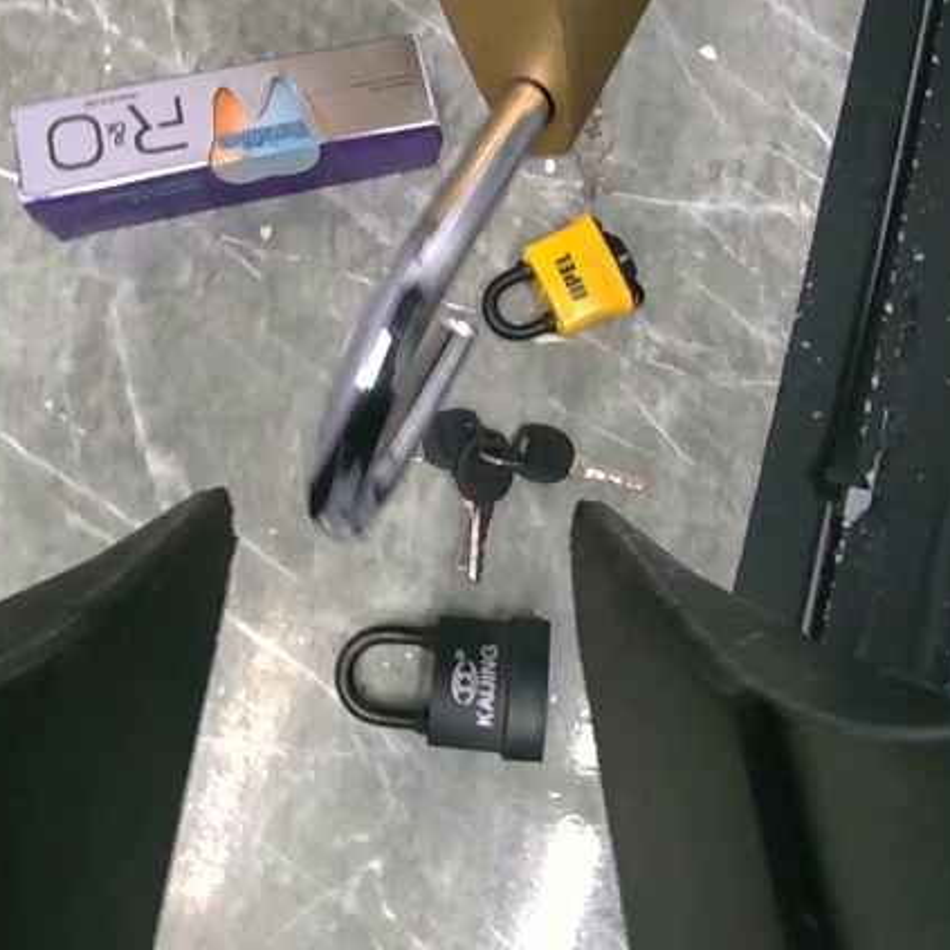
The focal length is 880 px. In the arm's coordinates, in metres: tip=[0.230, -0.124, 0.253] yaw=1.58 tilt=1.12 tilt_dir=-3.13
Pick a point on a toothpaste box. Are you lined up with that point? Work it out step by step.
Toothpaste box: pixel (153, 151)
Going straight down, the gripper lands at: (426, 588)
Gap right in the picture ≈ -0.122 m
Gap up in the picture ≈ 0.185 m
Picture right, in the arm's axes = (cos(yaw), sin(yaw)) = (cos(1.58), sin(1.58)) = (-0.009, 1.000)
Picture up, in the arm's axes = (-sin(yaw), cos(yaw)) = (-1.000, -0.009)
Move = gap right · picture right + gap up · picture up = -0.122 · (-0.009, 1.000) + 0.185 · (-1.000, -0.009) = (-0.184, -0.124) m
Goal = tip + move = (0.230, -0.124) + (-0.184, -0.124) = (0.046, -0.248) m
Distance to move = √((-0.184)² + (-0.124)²) = 0.222 m
Lined up (within 0.02 m)? 0.222 ≥ 0.02, so no
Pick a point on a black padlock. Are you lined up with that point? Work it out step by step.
Black padlock: pixel (488, 704)
Going straight down, the gripper lands at: (426, 588)
Gap right in the picture ≈ 0.026 m
Gap up in the picture ≈ -0.046 m
Picture right, in the arm's axes = (cos(yaw), sin(yaw)) = (cos(1.58), sin(1.58)) = (-0.009, 1.000)
Picture up, in the arm's axes = (-sin(yaw), cos(yaw)) = (-1.000, -0.009)
Move = gap right · picture right + gap up · picture up = 0.026 · (-0.009, 1.000) + (-0.046) · (-1.000, -0.009) = (0.046, 0.026) m
Goal = tip + move = (0.230, -0.124) + (0.046, 0.026) = (0.276, -0.098) m
Distance to move = √(0.046² + 0.026²) = 0.053 m
Lined up (within 0.02 m)? 0.053 ≥ 0.02, so no
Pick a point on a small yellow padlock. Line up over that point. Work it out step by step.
Small yellow padlock: pixel (582, 275)
Going straight down, the gripper lands at: (426, 588)
Gap right in the picture ≈ 0.067 m
Gap up in the picture ≈ 0.136 m
Picture right, in the arm's axes = (cos(yaw), sin(yaw)) = (cos(1.58), sin(1.58)) = (-0.009, 1.000)
Picture up, in the arm's axes = (-sin(yaw), cos(yaw)) = (-1.000, -0.009)
Move = gap right · picture right + gap up · picture up = 0.067 · (-0.009, 1.000) + 0.136 · (-1.000, -0.009) = (-0.137, 0.066) m
Goal = tip + move = (0.230, -0.124) + (-0.137, 0.066) = (0.093, -0.058) m
Distance to move = √((-0.137)² + 0.066²) = 0.152 m
Lined up to begin with (within 0.02 m)? 0.152 ≥ 0.02, so no
